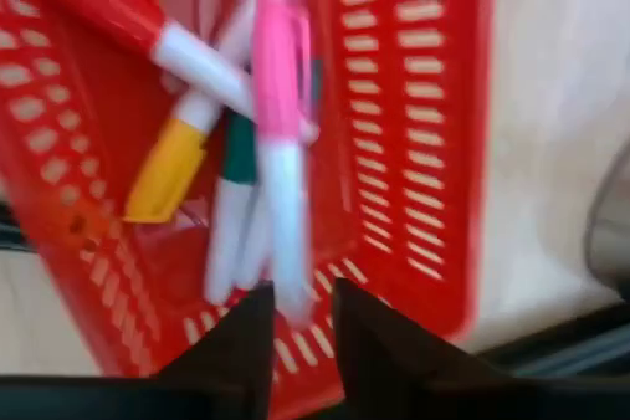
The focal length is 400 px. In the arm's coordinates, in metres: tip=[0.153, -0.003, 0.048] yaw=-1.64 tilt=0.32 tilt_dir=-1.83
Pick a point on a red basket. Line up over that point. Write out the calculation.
Red basket: at (406, 187)
Going straight down, the gripper lands at: (257, 237)
Gap right in the picture ≈ 0.045 m
Gap up in the picture ≈ 0.020 m
Picture right, in the arm's axes = (cos(yaw), sin(yaw)) = (cos(-1.64), sin(-1.64)) = (-0.069, -0.998)
Picture up, in the arm's axes = (-sin(yaw), cos(yaw)) = (0.998, -0.069)
Move = gap right · picture right + gap up · picture up = 0.045 · (-0.069, -0.998) + 0.020 · (0.998, -0.069) = (0.017, -0.046) m
New position = tip + move = (0.153, -0.003) + (0.017, -0.046) = (0.170, -0.049) m
Distance to move = √(0.017² + (-0.046)²) = 0.049 m
Already lined up (within 0.02 m)? 0.049 ≥ 0.02, so no
